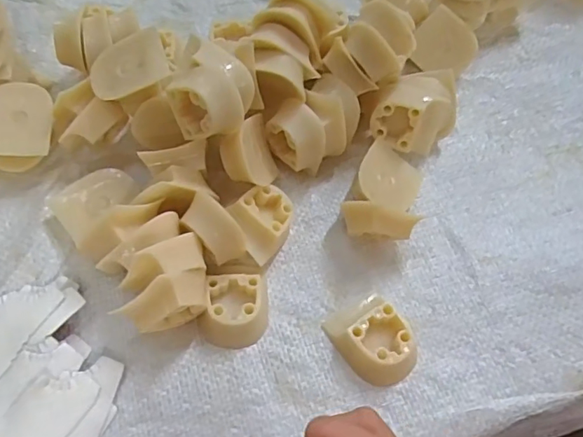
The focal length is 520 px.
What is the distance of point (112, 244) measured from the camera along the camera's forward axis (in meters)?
0.26

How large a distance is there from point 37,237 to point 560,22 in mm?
420

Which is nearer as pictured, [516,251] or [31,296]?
[31,296]

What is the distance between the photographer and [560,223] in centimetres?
33.4

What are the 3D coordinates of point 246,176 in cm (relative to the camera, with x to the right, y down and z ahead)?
(-2.5, -2.4, 28.5)

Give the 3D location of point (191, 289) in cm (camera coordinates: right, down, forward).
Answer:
(-5.0, 3.6, 25.7)

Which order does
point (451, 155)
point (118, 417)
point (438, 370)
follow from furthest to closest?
point (451, 155)
point (438, 370)
point (118, 417)

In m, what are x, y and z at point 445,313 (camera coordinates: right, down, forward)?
(0.087, 0.054, 0.298)

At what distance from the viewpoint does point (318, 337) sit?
0.929 ft

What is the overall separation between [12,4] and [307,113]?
258 millimetres

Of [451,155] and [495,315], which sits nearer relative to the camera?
[495,315]

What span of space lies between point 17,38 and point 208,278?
24.5 centimetres

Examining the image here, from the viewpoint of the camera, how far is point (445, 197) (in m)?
0.34

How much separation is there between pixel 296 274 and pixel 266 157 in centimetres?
7.3

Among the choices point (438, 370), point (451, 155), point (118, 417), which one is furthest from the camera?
point (451, 155)

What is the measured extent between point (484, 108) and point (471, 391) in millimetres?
199

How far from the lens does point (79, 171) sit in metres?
0.32

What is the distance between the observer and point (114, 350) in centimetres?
27.0

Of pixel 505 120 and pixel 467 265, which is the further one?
pixel 505 120

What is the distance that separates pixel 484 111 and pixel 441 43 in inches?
2.23

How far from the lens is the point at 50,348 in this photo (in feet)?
0.83

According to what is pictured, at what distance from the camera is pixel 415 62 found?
1.247ft

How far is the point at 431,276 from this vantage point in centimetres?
30.8
